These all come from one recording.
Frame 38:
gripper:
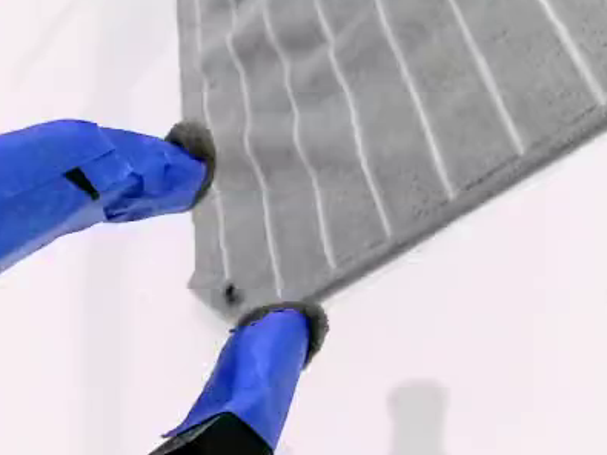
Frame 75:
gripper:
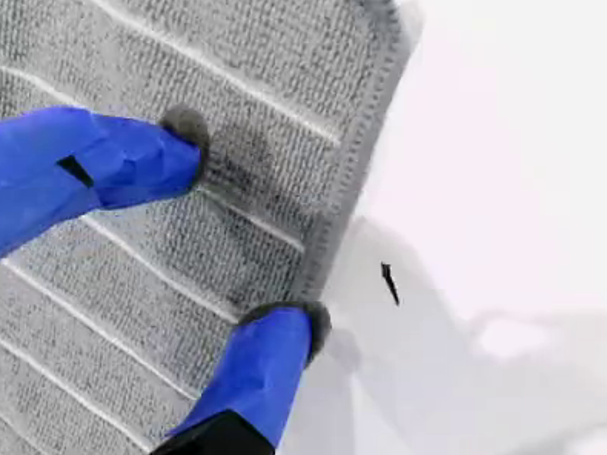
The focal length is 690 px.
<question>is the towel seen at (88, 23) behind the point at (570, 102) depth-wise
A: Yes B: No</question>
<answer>A</answer>
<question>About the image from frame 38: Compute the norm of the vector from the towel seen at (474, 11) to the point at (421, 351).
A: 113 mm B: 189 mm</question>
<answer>A</answer>
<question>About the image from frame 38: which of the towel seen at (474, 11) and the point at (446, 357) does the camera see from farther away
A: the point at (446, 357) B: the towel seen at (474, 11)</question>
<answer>B</answer>
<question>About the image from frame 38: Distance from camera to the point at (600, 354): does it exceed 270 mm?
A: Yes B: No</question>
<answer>B</answer>
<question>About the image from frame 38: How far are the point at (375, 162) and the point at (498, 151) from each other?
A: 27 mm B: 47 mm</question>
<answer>B</answer>
